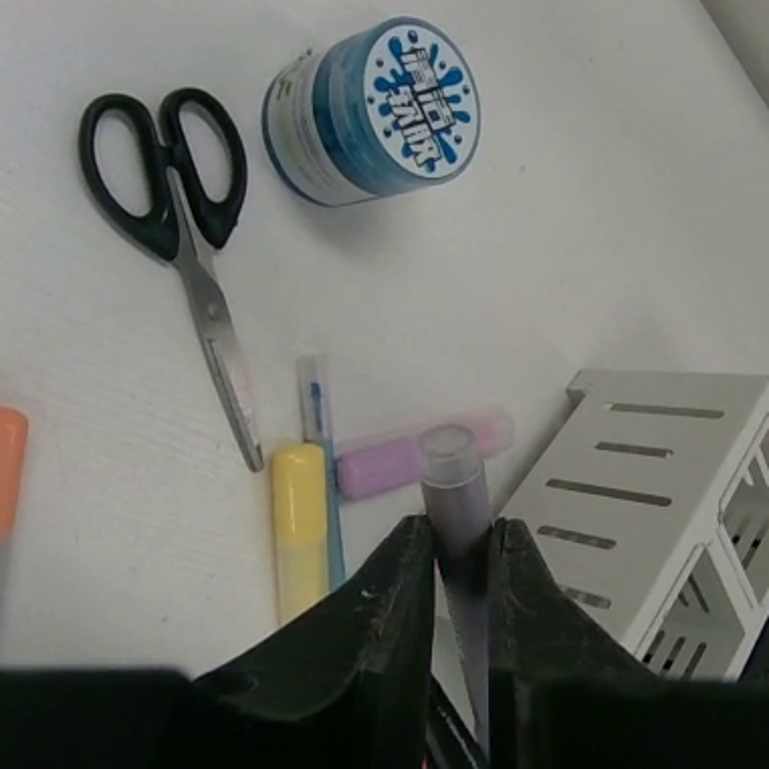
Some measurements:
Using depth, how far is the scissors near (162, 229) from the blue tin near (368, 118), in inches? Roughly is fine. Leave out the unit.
4
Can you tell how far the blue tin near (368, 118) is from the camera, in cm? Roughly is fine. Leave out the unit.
29
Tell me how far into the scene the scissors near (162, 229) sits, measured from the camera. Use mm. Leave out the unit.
305
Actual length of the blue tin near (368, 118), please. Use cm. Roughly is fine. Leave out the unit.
9
